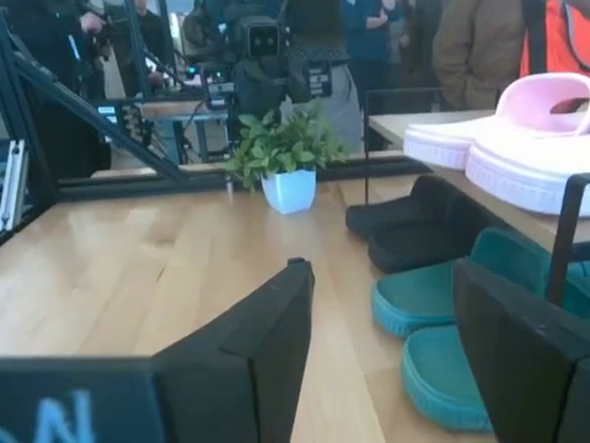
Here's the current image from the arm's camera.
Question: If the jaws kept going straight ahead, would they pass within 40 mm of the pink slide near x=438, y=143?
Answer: no

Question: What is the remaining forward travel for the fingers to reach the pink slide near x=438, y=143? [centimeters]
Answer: 19.9

